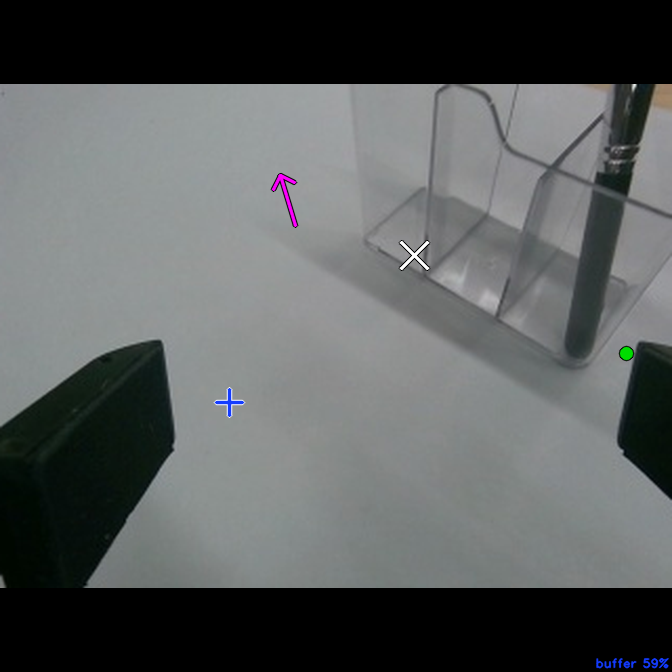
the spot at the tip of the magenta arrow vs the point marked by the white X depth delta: 6.7 cm
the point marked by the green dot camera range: 19.3 cm
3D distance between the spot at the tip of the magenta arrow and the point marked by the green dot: 21.4 cm
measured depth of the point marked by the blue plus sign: 20.3 cm
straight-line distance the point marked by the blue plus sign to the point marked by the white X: 10.9 cm
